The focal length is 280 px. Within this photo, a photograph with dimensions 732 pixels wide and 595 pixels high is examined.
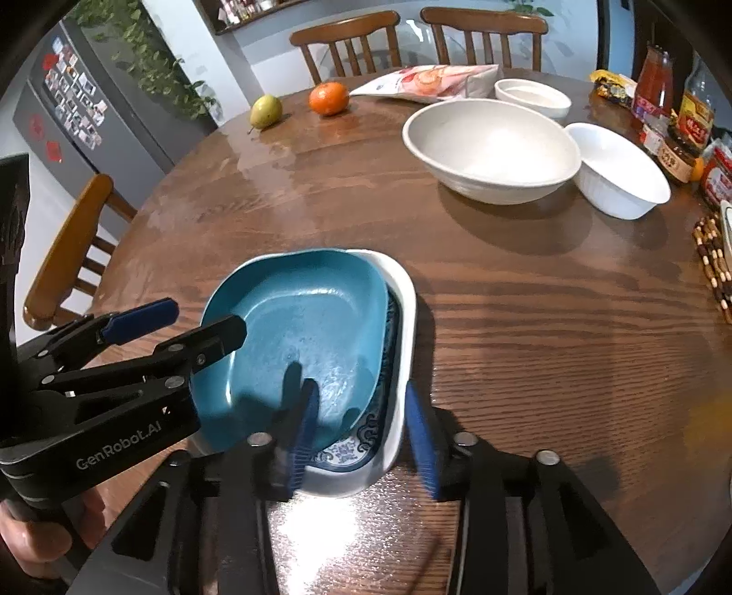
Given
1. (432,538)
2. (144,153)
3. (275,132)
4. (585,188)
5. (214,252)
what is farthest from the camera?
(144,153)

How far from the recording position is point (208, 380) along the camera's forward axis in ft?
0.54

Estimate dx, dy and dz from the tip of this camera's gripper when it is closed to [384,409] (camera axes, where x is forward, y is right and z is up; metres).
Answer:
(0.019, 0.010, -0.016)

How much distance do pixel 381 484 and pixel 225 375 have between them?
124mm

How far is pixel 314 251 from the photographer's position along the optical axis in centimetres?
17.9

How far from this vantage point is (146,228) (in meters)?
0.37

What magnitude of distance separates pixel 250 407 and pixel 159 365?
9.1cm

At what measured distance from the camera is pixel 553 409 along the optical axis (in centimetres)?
13.0

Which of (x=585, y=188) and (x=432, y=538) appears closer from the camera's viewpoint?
(x=432, y=538)

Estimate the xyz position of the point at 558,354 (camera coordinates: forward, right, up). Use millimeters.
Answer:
(143, 120, -25)

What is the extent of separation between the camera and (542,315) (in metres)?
0.16

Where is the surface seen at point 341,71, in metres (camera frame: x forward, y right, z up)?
(0.844, -0.092, 0.996)

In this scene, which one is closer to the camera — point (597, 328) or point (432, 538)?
point (432, 538)

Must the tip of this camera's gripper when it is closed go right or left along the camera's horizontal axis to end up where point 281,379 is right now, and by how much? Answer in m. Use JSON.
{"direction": "left", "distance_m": 0.053}

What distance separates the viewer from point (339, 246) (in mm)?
222

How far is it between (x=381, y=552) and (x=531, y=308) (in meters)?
0.18

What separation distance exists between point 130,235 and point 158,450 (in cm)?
53.7

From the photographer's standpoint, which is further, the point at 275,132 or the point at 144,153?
the point at 144,153

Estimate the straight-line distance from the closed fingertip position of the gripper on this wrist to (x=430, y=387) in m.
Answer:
0.05

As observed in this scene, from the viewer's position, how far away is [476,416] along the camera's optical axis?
142mm

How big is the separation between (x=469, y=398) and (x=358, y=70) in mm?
1249

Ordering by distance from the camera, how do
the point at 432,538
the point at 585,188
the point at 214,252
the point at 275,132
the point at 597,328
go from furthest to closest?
the point at 275,132
the point at 214,252
the point at 585,188
the point at 597,328
the point at 432,538

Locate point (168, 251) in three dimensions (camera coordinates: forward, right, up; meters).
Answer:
(0.303, -0.258, 0.083)

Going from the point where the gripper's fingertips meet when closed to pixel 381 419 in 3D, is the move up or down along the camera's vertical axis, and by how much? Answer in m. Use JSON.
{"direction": "down", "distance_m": 0.021}

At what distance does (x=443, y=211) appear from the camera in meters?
0.21

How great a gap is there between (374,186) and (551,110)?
19.6 cm

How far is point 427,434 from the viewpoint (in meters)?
0.08
